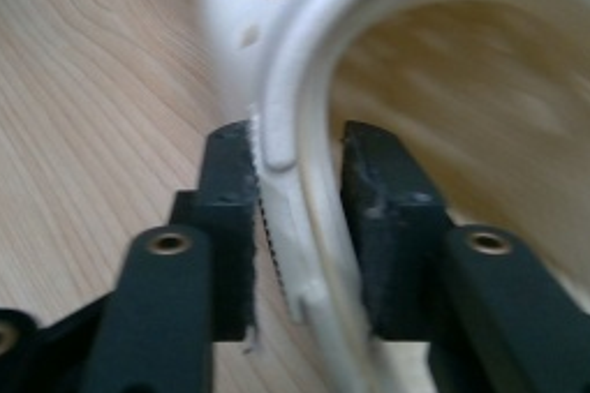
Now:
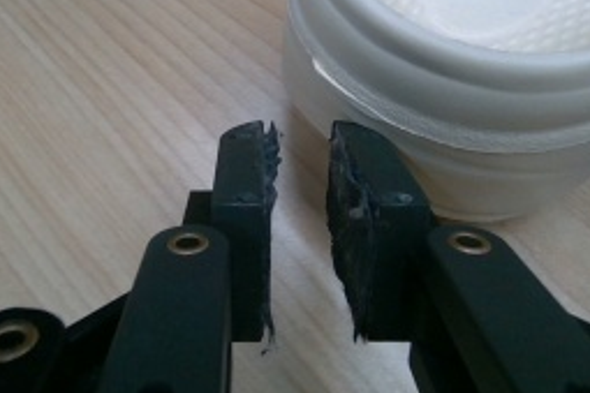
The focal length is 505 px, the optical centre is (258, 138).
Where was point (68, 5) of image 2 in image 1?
[31, 101]
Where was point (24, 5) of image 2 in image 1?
[0, 100]
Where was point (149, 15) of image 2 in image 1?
[87, 111]
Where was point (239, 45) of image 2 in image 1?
[147, 139]
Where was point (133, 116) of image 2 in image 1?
[60, 193]
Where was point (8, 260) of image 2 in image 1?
out of view
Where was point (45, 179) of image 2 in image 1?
out of view
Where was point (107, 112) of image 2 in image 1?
[43, 188]
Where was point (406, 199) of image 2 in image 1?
on the gripper
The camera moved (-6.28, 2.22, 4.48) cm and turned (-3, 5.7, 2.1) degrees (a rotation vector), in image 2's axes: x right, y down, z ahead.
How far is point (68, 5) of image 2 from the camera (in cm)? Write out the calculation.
Same point in image 1: (31, 101)
Lens distortion: small
Without the rotation = (31, 101) rotated by (3, -5.7, -2.1) degrees = (-36, 81)
Disparity in x = -36 − 68 = -104 px
Pixels from centre = -36 − 258 = -294 px
Depth = (focal length × move right − pixels from centre × move ahead) / disparity = (505 × (-6.28) − (-294) × 4.48) / (-104) = (-3171.4 − (-1317.12)) / (-104) = -1854.28 / (-104) = 17.8 cm
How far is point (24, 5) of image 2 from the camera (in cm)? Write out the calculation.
Same point in image 1: (0, 100)
Lens distortion: small
Without the rotation = (0, 100) rotated by (3, -5.7, -2.1) degrees = (-70, 81)
Disparity in x = -70 − 24 = -94 px
Pixels from centre = -70 − 258 = -328 px
Depth = (focal length × move right − pixels from centre × move ahead) / disparity = (505 × (-6.28) − (-328) × 4.48) / (-94) = (-3171.4 − (-1469.44)) / (-94) = -1701.96 / (-94) = 18.1 cm
